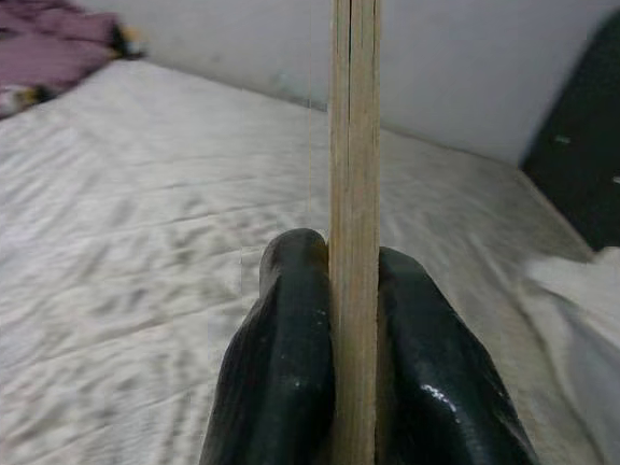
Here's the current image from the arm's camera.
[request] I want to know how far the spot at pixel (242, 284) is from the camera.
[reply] around 23.4 inches
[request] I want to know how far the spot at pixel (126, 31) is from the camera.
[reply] around 48.4 inches
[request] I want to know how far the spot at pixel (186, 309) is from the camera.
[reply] around 20.9 inches
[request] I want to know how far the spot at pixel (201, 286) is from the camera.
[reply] around 22.4 inches
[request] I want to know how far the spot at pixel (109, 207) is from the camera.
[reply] around 26.0 inches
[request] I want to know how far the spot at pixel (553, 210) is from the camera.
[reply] around 45.1 inches
